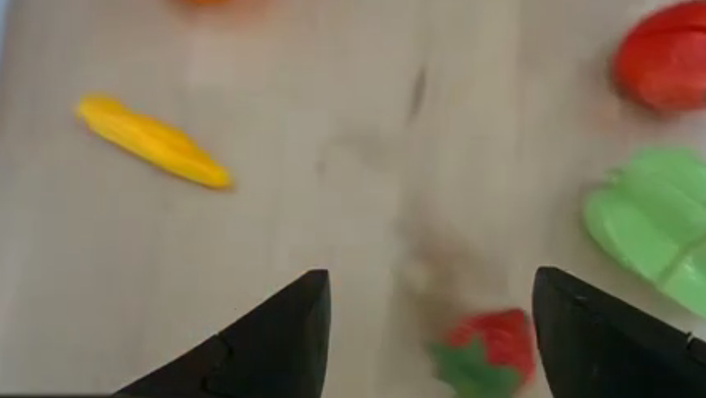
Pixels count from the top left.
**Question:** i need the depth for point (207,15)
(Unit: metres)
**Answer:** around 0.225 m

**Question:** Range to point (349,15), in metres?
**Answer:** around 0.227 m

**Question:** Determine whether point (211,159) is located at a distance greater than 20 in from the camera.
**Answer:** no

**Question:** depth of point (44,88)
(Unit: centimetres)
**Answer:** around 21.5 cm

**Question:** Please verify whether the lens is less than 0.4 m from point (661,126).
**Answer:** yes

